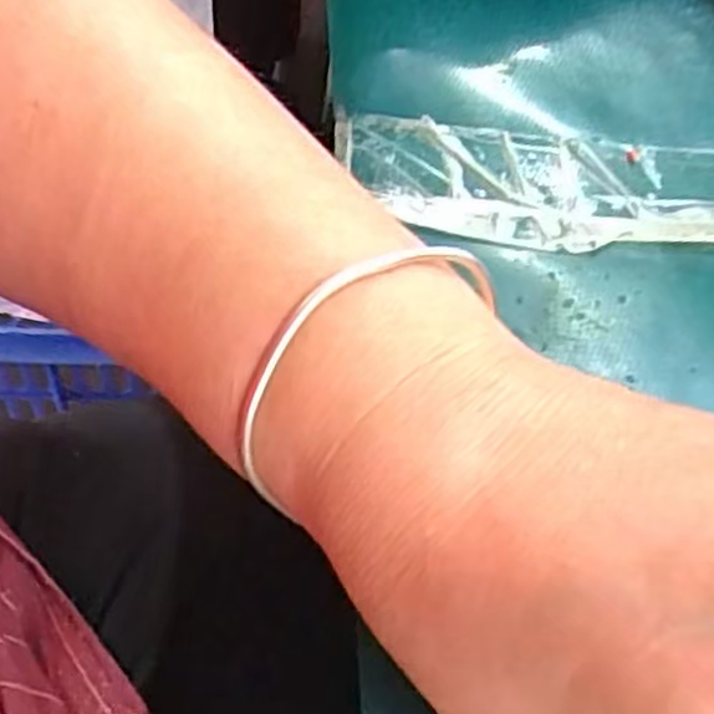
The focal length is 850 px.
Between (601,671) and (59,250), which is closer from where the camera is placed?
(601,671)

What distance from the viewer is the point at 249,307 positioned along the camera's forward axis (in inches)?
6.88

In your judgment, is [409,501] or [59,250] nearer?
[409,501]

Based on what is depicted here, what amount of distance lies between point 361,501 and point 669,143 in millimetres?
191

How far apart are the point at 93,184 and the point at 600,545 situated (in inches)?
5.16

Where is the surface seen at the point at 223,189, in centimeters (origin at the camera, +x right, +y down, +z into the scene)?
(-3.0, -3.5, 18.5)

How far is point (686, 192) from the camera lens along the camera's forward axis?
0.933 feet

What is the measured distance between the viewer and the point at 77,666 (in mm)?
254

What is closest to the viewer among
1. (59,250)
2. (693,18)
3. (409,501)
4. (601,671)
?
(601,671)

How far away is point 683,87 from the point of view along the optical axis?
31.1cm

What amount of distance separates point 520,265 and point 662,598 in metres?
0.141

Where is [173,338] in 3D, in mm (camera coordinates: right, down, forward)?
(-41, -3, 183)

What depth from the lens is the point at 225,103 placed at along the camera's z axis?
8.03 inches

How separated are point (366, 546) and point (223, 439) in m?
0.043

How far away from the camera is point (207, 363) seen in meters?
0.178

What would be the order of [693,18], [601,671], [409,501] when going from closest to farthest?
[601,671], [409,501], [693,18]

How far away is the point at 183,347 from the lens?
0.182 meters

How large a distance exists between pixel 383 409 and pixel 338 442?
1.1 centimetres

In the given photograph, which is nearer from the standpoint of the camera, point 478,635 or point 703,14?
point 478,635

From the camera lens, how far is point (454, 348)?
175mm

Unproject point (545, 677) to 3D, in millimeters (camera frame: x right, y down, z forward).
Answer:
(29, 52, 137)

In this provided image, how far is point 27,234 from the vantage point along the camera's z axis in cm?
20.0
